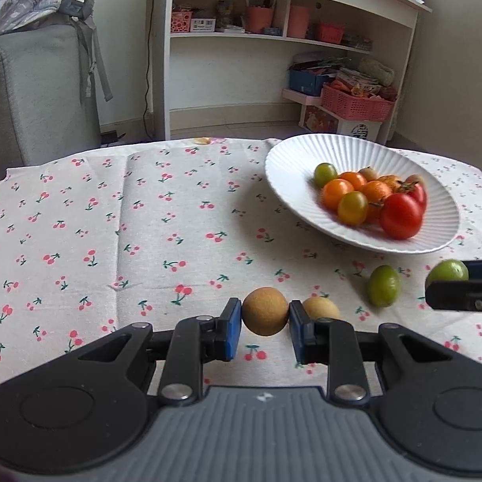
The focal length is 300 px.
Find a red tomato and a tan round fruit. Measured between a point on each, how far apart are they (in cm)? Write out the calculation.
Red tomato: at (401, 213), depth: about 22.8 cm
Tan round fruit: at (265, 306), depth: about 14.1 cm
Offset across the image: about 12.7 cm
Depth offset = 22.8 - 14.1 = 8.7 cm
Distance = sqrt(offset across the image^2 + depth offset^2) = sqrt(12.7^2 + 8.7^2) = 15.4 cm
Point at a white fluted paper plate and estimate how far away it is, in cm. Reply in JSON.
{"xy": [292, 161], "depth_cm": 30.4}
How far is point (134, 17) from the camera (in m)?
0.784
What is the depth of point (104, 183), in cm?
28.7
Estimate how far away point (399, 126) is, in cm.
122.5
